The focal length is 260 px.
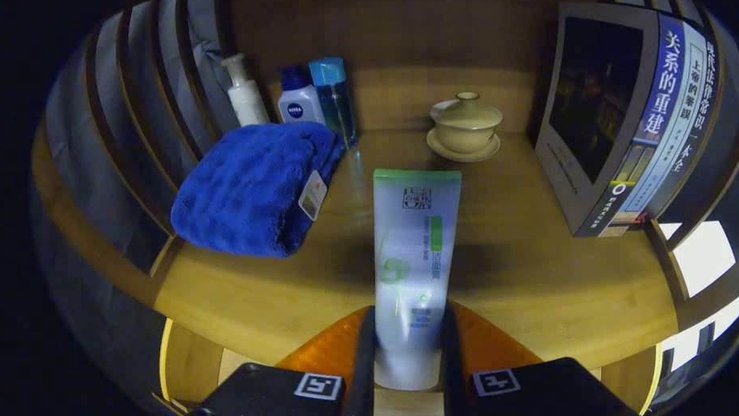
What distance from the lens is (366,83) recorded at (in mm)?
340

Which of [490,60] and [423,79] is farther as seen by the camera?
[423,79]

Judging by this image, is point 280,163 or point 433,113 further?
point 433,113

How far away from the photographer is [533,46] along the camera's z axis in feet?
0.76

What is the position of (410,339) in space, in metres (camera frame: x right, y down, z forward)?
(0.017, 0.072, 0.109)

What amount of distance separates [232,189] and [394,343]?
229 millimetres

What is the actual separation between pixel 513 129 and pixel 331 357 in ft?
1.35

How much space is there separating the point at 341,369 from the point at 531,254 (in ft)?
0.66

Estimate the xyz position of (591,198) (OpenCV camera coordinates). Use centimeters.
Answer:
(19.3, -0.9, 17.0)

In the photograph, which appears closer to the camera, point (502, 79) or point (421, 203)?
point (421, 203)

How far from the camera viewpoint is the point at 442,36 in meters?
0.26

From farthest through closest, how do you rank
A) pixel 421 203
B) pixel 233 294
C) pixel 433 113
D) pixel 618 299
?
1. pixel 433 113
2. pixel 233 294
3. pixel 618 299
4. pixel 421 203

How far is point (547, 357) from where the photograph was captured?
13.2cm

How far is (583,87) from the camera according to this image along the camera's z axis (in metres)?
0.16

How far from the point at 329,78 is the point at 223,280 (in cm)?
29.0

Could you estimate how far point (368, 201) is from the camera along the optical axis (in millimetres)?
289

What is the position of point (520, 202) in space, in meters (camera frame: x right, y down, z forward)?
(0.161, -0.007, 0.249)

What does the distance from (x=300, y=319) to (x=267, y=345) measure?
43 millimetres

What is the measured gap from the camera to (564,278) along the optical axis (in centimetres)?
17.5

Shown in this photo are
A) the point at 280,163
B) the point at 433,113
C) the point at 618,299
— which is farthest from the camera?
the point at 433,113

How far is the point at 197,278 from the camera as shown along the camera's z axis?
0.796 ft

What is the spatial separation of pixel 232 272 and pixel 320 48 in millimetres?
343

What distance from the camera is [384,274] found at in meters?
0.11
